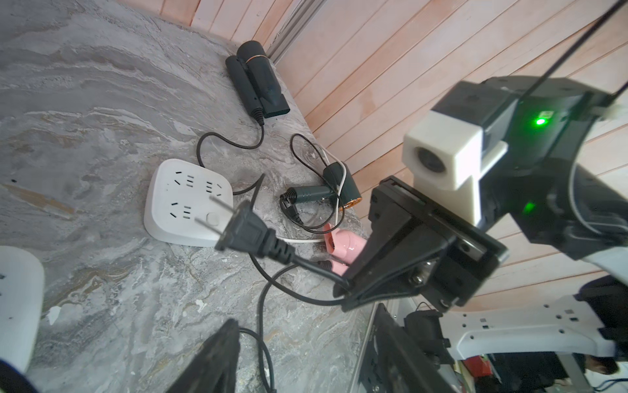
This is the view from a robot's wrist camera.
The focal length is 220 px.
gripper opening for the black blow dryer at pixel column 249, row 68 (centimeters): 9.3
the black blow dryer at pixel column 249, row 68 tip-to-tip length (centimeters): 16.0
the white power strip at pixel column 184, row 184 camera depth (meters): 0.269
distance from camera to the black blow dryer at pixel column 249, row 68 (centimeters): 47.9
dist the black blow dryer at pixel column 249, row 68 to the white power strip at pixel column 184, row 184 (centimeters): 32.7
